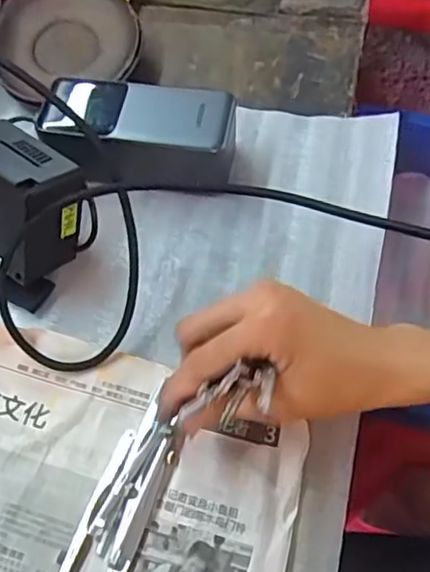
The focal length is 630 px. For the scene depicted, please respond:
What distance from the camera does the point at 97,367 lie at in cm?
36.7

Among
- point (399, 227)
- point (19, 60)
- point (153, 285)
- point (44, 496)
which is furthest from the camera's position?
point (19, 60)

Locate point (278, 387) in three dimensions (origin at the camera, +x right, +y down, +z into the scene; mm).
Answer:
(30, 49, 305)

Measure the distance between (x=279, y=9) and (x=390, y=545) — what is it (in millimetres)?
429

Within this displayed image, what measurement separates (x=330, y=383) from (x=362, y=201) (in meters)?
0.161

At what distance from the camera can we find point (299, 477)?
333 millimetres

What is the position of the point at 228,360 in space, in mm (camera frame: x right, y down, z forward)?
(6, 36, 305)

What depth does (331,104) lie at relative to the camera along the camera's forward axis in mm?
474

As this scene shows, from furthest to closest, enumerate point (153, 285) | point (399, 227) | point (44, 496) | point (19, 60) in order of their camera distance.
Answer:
point (19, 60) > point (153, 285) > point (44, 496) > point (399, 227)

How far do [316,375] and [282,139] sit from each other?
0.211m

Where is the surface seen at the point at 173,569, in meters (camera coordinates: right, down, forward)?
(-0.021, 0.144, 0.318)

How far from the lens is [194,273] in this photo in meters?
0.400

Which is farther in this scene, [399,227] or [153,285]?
[153,285]

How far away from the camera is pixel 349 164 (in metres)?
0.438

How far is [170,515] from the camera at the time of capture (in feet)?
1.090

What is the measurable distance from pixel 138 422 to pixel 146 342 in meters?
0.049

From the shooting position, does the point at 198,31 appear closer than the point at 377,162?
No

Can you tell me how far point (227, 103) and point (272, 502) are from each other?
24.7cm

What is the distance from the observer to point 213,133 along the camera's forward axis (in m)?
0.398

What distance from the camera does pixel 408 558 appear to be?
1.521 ft

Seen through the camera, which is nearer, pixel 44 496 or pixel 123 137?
pixel 44 496

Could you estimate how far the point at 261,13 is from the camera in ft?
1.705

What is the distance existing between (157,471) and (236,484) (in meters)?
0.043
